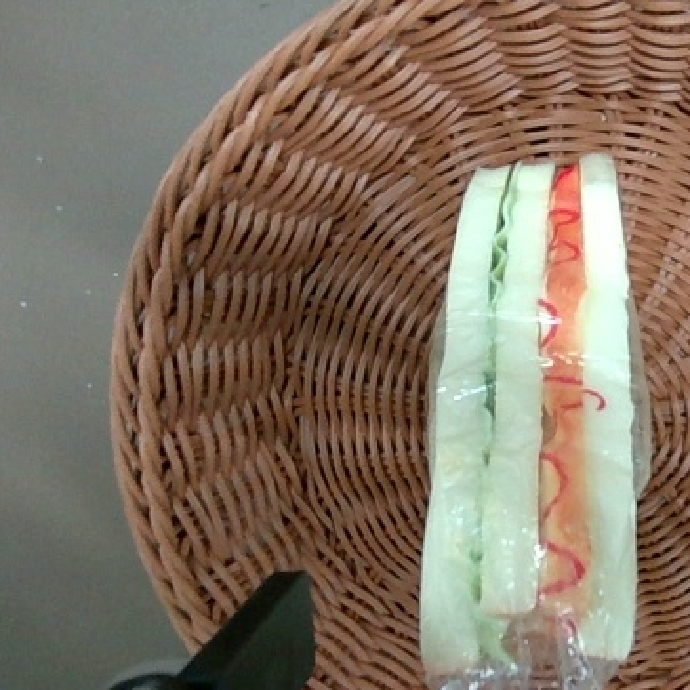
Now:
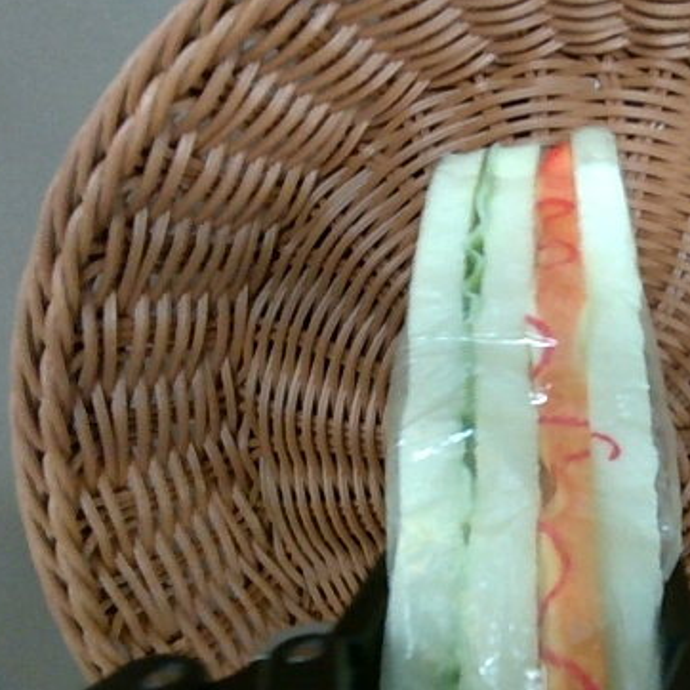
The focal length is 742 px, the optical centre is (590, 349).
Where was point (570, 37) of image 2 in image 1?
[585, 79]
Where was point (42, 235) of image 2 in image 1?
[154, 215]
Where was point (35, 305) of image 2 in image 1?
[141, 273]
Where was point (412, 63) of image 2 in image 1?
[457, 93]
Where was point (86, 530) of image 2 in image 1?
[166, 464]
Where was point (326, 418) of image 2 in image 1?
[363, 382]
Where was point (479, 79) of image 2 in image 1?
[508, 107]
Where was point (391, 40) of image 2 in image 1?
[444, 75]
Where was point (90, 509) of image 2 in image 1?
[170, 447]
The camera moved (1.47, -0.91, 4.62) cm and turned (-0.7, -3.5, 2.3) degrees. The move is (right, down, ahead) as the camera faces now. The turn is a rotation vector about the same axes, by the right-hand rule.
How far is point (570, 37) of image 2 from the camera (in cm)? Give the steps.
Match in image 1: (585, 79)
Lens distortion: small
Without the rotation = (585, 79) rotated by (0.7, 3.5, -2.3) degrees = (619, 68)
Parallax in x = 619 - 570 = 49 px
Pixels from centre = 619 - 590 = 29 px
Depth = (focal length * move right - pixels from centre * move ahead) / parallax = (742 * 1.47 - 29 * 4.62) / 49 = (1090.74 - 133.98) / 49 = 956.76 / 49 = 19.5 cm
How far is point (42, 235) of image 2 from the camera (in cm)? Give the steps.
Match in image 1: (154, 215)
Lens distortion: small
Without the rotation = (154, 215) rotated by (0.7, 3.5, -2.3) degrees = (207, 226)
Parallax in x = 207 - 42 = 165 px
Pixels from centre = 207 - 590 = -383 px
Depth = (focal length * move right - pixels from centre * move ahead) / parallax = (742 * 1.47 - (-383) * 4.62) / 165 = (1090.74 - (-1769.46)) / 165 = 2860.2 / 165 = 17.3 cm
